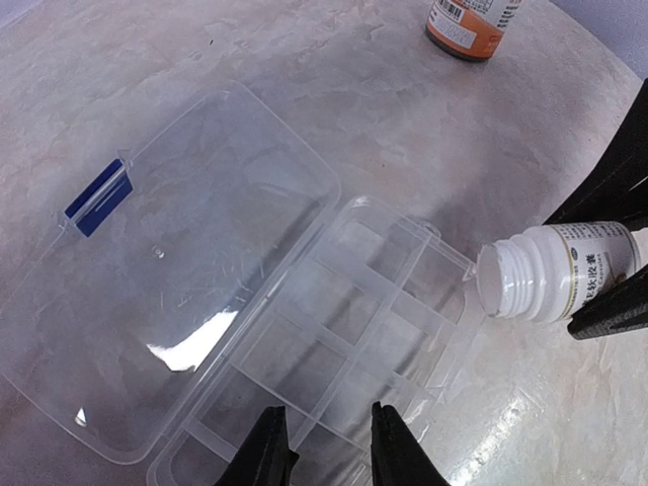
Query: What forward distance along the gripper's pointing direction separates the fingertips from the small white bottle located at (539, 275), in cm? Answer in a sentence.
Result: Ignoring sideways offset, the small white bottle located at (539, 275) is ahead of the fingertips along the gripper's axis by 1.7 cm.
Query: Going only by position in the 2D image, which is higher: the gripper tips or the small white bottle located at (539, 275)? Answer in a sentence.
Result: The small white bottle located at (539, 275) is higher in the 2D image.
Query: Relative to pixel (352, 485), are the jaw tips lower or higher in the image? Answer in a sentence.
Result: In the image, the jaw tips appear higher than pixel (352, 485).
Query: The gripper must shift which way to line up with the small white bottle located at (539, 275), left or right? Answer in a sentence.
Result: Horizontally, the small white bottle located at (539, 275) is offset from the gripper to the right.
